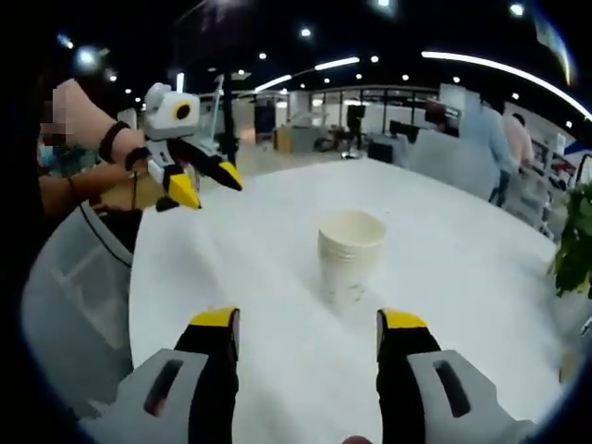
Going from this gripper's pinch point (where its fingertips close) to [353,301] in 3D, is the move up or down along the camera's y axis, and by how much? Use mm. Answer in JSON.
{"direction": "down", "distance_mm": 41}

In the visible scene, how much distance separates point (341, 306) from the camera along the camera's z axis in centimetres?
23.6

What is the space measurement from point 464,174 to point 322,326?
976 millimetres

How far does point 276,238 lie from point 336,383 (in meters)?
0.28

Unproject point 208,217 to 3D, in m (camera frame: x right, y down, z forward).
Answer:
(-0.239, -0.018, 0.448)

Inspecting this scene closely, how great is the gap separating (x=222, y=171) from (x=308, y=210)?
273 mm

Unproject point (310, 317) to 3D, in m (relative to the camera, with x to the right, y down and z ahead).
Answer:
(0.007, 0.115, 0.223)

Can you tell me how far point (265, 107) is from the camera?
5.04m

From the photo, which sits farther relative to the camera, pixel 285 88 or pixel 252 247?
pixel 285 88

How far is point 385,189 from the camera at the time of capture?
2.110 ft

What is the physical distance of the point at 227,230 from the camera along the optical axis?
39.6cm

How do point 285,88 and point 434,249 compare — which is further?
point 285,88

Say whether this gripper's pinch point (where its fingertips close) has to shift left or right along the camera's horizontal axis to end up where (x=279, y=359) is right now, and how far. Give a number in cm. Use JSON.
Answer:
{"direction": "left", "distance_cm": 3.8}

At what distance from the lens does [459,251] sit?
1.071 ft

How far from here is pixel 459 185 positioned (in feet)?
2.40

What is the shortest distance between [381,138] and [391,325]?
4.78m

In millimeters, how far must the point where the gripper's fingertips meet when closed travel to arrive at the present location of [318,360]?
99

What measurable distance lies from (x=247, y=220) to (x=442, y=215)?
0.54 meters

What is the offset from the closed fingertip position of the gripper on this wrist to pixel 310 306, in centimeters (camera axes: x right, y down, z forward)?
(-0.4, 5.0, 11.0)

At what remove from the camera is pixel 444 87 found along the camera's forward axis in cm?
292.1

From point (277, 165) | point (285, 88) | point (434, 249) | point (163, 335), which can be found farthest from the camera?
point (285, 88)

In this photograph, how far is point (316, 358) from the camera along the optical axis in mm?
174

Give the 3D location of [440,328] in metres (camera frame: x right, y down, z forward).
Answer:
(0.180, 0.138, 0.186)

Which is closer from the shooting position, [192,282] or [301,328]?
[301,328]

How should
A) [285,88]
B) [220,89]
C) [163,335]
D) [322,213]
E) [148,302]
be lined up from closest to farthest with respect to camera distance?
[163,335]
[148,302]
[322,213]
[220,89]
[285,88]

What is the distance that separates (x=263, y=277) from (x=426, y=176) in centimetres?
98.0

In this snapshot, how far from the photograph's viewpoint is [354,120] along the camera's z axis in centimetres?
427.2
